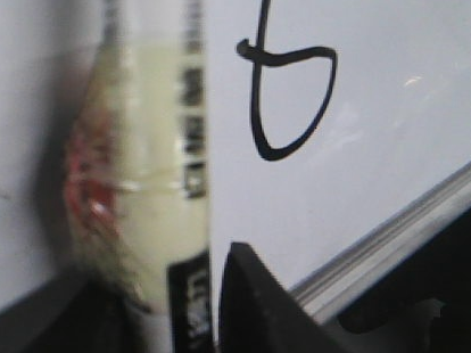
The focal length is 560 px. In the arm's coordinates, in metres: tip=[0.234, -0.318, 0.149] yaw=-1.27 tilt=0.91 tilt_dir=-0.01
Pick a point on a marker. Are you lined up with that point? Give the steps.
Marker: at (137, 187)
Where the gripper would land if lowered vertically: (177, 281)
Gap right in the picture: about -0.021 m
Gap up in the picture: about 0.007 m
Picture right, in the arm's axes = (cos(yaw), sin(yaw)) = (cos(-1.27), sin(-1.27)) = (0.296, -0.955)
Picture up, in the arm's axes = (-sin(yaw), cos(yaw)) = (0.955, 0.296)
Move = gap right * picture right + gap up * picture up = -0.021 * (0.296, -0.955) + 0.007 * (0.955, 0.296) = (0.000, 0.022) m
Goal = tip + move = (0.234, -0.318) + (0.000, 0.022) = (0.234, -0.296) m
Length of the move = sqrt(0.000^2 + 0.022^2) = 0.022 m
Lined up (within 0.02 m)? 0.022 >= 0.02, so no
